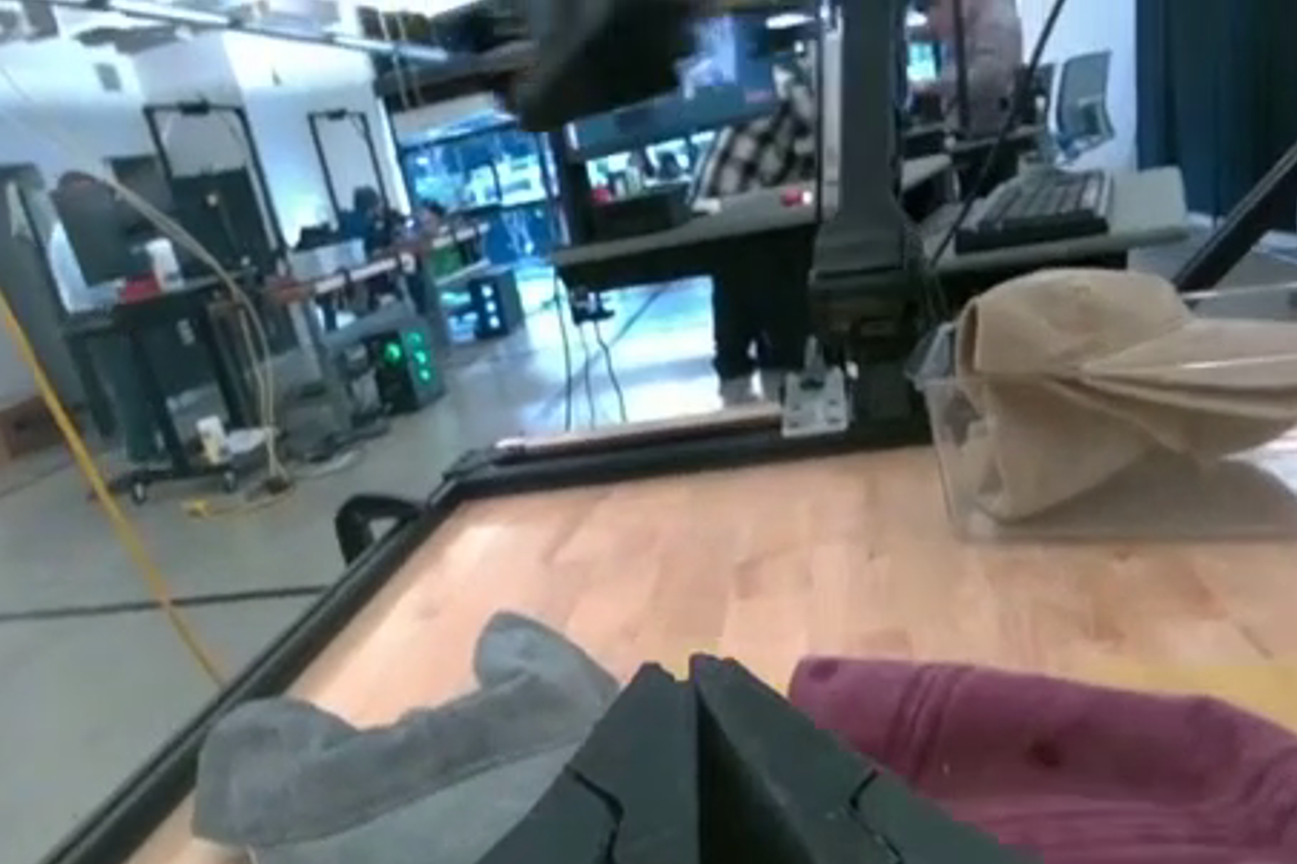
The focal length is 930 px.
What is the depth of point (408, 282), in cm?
506.1
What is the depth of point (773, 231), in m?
1.19
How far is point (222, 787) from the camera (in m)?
0.39
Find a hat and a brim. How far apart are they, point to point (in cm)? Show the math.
Hat: at (1106, 380), depth ≈ 46.9 cm
Brim: at (423, 842), depth ≈ 32.6 cm
Difference across the image ≈ 37.0 cm
Depth difference = 46.9 - 32.6 = 14.3 cm
Distance = sqrt(difference across the image^2 + depth difference^2) = sqrt(37.0^2 + 14.3^2) = 39.7 cm
